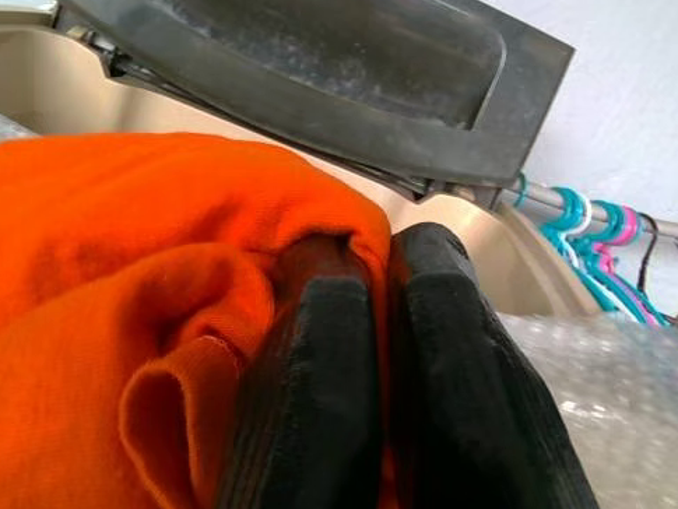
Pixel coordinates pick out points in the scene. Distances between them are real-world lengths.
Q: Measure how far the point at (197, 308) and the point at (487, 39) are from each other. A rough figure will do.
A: around 0.46 meters
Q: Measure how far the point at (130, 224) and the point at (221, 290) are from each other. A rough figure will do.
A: around 0.02 meters
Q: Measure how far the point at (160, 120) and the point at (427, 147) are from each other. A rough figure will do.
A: around 0.23 meters
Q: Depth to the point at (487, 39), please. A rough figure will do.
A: around 0.47 meters
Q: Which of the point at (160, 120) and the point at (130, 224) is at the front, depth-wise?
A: the point at (130, 224)
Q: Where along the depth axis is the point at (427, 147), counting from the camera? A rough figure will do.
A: around 0.49 meters
